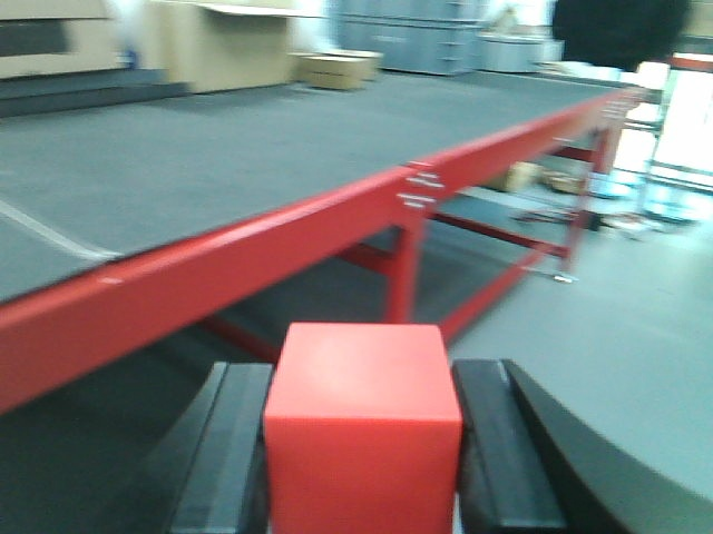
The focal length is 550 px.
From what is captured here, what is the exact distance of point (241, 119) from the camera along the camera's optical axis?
4.630 feet

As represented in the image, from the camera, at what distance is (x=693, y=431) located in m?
1.627

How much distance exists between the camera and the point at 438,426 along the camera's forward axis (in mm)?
95

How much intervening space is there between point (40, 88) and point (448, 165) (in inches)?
36.42

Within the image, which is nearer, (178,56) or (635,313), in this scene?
(178,56)

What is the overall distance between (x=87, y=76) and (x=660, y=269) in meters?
2.560

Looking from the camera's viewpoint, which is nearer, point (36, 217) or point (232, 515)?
point (232, 515)

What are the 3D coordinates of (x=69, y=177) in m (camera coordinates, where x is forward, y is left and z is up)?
(0.931, 0.481, 0.118)

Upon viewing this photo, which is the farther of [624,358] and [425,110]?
[624,358]

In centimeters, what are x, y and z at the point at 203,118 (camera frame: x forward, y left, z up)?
(138.9, 38.5, 32.4)

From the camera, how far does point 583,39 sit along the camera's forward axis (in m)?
2.507

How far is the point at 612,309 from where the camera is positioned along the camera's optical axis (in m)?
2.294

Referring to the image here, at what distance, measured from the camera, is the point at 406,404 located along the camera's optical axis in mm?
98

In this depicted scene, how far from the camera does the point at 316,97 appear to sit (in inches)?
69.25

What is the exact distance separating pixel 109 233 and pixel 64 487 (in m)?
0.933

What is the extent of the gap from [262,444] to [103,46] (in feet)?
4.677

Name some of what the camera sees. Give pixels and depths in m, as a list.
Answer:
- red rail (224, 268): 0.731 m
- magnetic block (364, 427): 0.095 m

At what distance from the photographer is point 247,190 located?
911 millimetres
